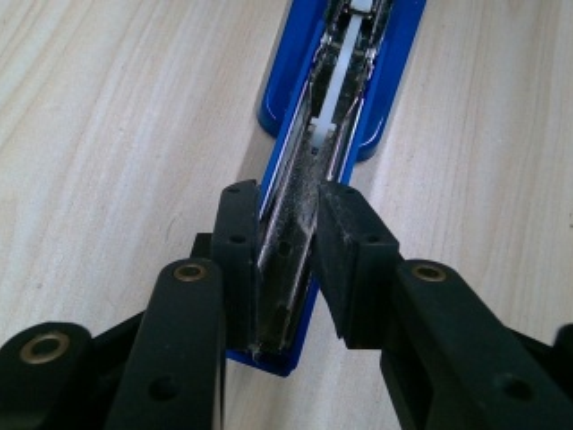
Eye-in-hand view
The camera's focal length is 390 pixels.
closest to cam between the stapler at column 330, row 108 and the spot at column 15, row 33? the stapler at column 330, row 108
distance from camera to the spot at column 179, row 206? roughly 0.143 m
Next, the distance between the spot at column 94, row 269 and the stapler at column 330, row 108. roughly 0.097 m
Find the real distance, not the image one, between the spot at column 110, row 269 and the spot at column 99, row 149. roughly 0.047 m
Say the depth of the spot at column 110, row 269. roughly 0.133 m
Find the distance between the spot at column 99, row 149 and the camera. roughly 0.145 m
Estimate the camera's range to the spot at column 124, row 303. roughly 0.131 m
